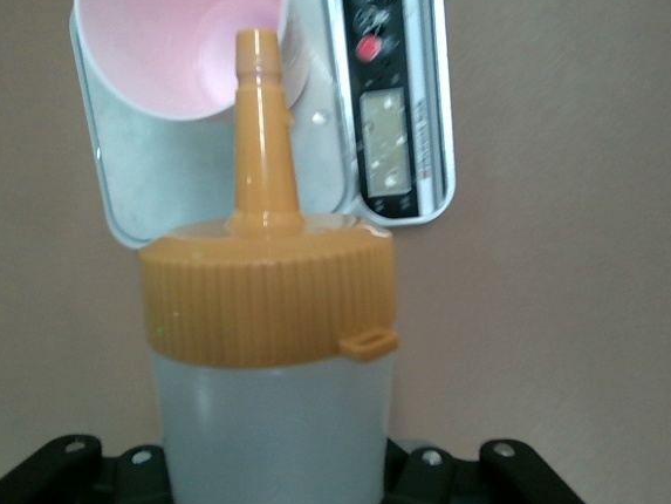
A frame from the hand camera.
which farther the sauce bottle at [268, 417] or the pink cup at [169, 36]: the pink cup
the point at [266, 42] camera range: 11.6 centimetres
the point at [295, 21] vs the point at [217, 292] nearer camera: the point at [217, 292]
